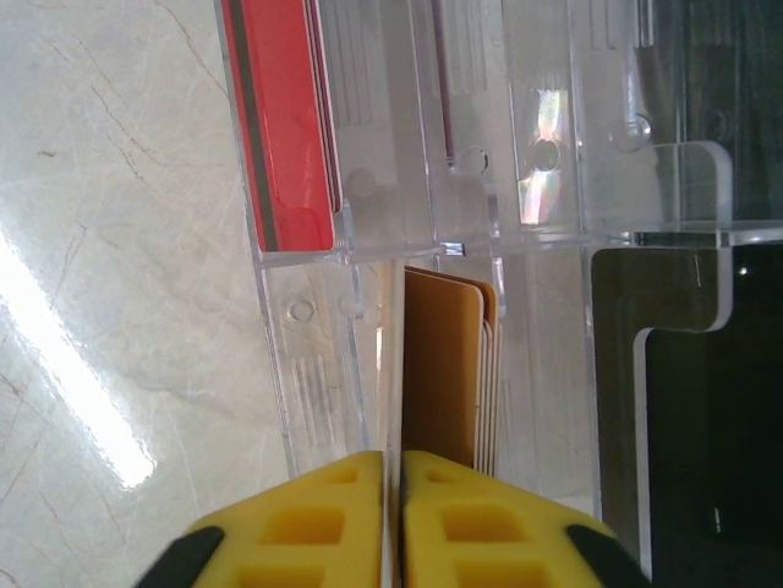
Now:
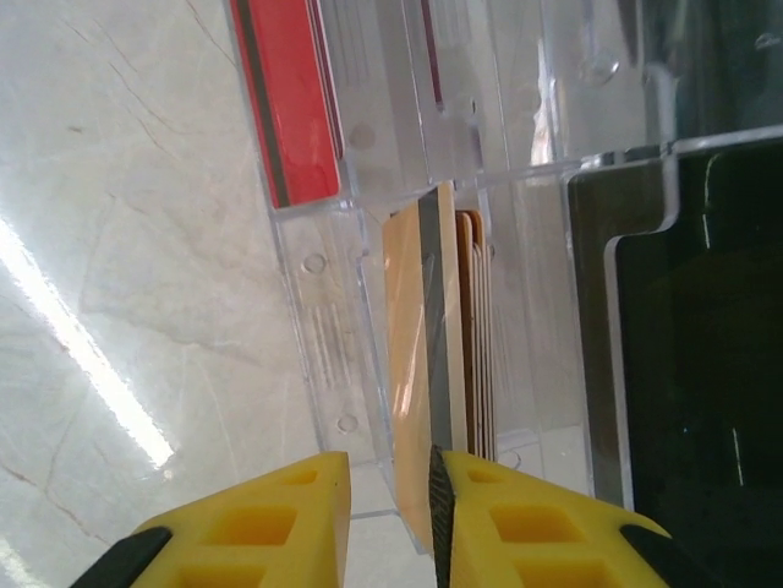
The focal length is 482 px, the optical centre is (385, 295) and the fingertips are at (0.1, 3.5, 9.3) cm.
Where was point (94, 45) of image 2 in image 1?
[75, 66]
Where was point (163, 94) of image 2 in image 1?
[147, 122]
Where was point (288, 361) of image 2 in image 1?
[266, 415]
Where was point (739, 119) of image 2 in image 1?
[771, 209]
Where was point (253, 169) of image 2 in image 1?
[240, 207]
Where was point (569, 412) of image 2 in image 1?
[574, 481]
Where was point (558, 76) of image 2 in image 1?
[585, 136]
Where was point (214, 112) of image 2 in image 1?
[202, 143]
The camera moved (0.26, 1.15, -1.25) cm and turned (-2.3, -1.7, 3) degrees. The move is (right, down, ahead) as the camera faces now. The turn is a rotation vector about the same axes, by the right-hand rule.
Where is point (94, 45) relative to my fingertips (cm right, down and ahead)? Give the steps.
Same point in image 1: (75, 66)
Lens distortion: small
With the camera's turn undone = (75, 66) rotated by (2.3, 1.7, -3) degrees = (77, 63)
Shift in y = 63 - 45 = 18 px
Pixels from centre = 63 - 295 = -232 px
Depth = (focal length · move down - pixels from centre · move ahead) / shift = (482 · 1.15 - (-232) · (-1.25)) / 18 = (554.3 - 290) / 18 = 264.3 / 18 = 14.7 cm
Right of the camera = (x - centre x) · depth / focal length = (94 - 385) · 14.7 / 482 = -8.9 cm
Down from the camera = (y - centre y) · depth / focal length = (45 - 295) · 14.7 / 482 = -7.6 cm
From the fingertips = (right, down, depth) - fingertips = (-8.9, -7.6, 14.7) - (0.1, 3.5, 9.3) = (-9.0, -11.1, 5.4) cm
Between the fingers? no
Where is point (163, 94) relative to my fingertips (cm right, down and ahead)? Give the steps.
Same point in image 1: (147, 122)
Lens distortion: small
With the camera's turn undone = (147, 122) rotated by (2.3, 1.7, -3) degrees = (152, 115)
Shift in y = 115 - 94 = 21 px
Pixels from centre = 115 - 295 = -180 px
Depth = (focal length · move down - pixels from centre · move ahead) / shift = (482 · 1.15 - (-180) · (-1.25)) / 21 = (554.3 - 225) / 21 = 329.3 / 21 = 15.7 cm
Right of the camera = (x - centre x) · depth / focal length = (163 - 385) · 15.7 / 482 = -7.2 cm
Down from the camera = (y - centre y) · depth / focal length = (94 - 295) · 15.7 / 482 = -6.5 cm
From the fingertips = (right, down, depth) - fingertips = (-7.2, -6.5, 15.7) - (0.1, 3.5, 9.3) = (-7.3, -10.0, 6.4) cm
Between the fingers? no
